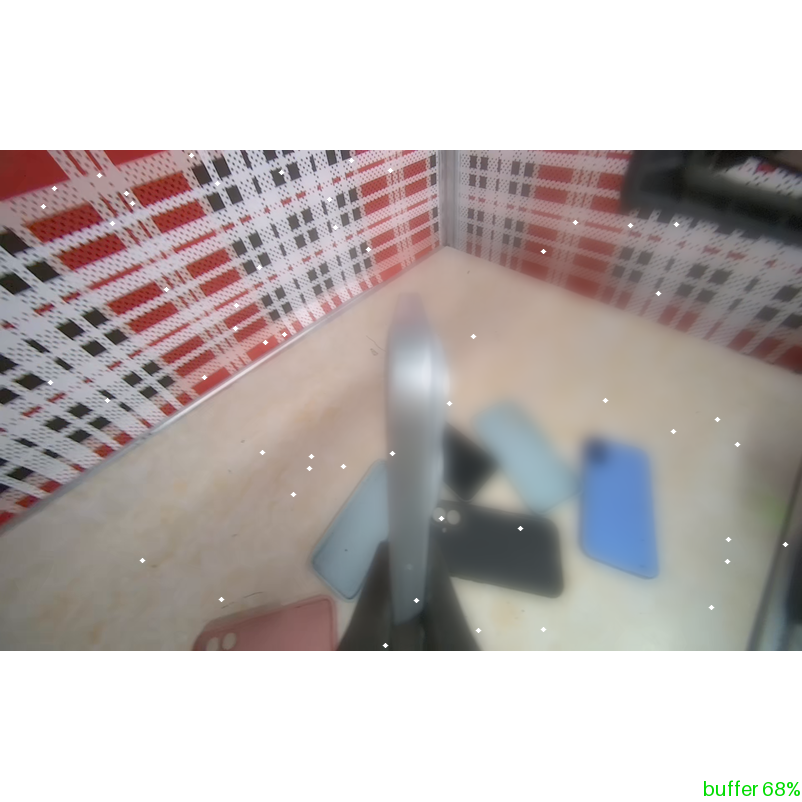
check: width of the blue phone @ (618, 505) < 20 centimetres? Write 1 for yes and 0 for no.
1
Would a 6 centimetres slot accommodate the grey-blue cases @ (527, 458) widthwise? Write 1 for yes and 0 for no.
0
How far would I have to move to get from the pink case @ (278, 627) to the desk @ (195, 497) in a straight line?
21.8 centimetres
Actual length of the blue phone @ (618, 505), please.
14.4 centimetres
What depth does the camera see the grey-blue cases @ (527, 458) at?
37.7 centimetres
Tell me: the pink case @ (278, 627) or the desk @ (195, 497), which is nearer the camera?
The pink case
